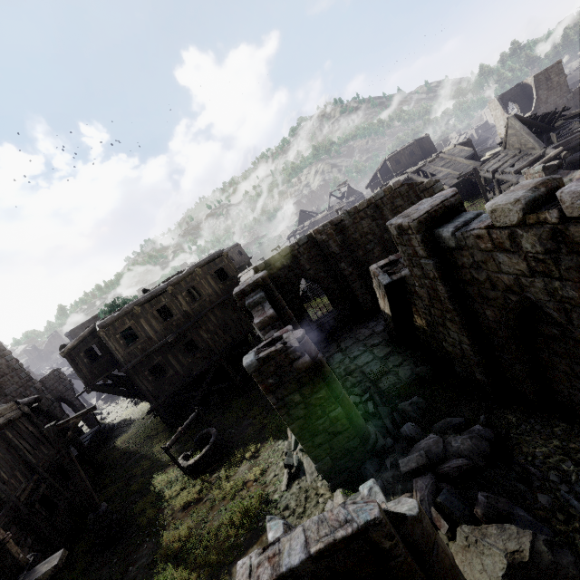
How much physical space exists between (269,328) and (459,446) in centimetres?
622

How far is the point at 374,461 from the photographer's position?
7441 mm

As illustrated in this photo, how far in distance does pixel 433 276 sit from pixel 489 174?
94.4 ft

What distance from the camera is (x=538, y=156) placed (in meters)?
22.7

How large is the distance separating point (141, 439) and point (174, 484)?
8399 mm

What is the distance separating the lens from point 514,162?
81.5ft

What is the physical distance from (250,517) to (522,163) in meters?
30.6

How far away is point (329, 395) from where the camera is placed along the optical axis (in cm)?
707

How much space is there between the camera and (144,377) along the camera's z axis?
57.1 ft

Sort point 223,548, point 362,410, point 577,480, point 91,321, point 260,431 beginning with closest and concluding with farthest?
point 577,480 → point 223,548 → point 362,410 → point 260,431 → point 91,321

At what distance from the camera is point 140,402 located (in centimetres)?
2855

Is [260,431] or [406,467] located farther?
[260,431]

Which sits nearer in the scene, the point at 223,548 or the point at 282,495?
the point at 223,548

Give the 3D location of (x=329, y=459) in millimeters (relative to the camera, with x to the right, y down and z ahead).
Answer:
(997, 4275, 7336)

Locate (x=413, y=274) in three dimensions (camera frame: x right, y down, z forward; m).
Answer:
(3.42, -0.44, 8.01)

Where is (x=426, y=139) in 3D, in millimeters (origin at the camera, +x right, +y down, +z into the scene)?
(22222, -24585, 47250)

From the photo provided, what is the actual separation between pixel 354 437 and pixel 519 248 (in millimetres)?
5553

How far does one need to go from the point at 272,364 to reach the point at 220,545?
564 cm

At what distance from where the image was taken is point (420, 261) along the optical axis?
721cm

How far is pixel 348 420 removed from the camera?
758cm

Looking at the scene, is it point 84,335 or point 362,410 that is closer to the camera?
point 362,410

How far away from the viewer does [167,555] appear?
8.38 metres

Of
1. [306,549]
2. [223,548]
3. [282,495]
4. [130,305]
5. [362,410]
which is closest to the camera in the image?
[306,549]
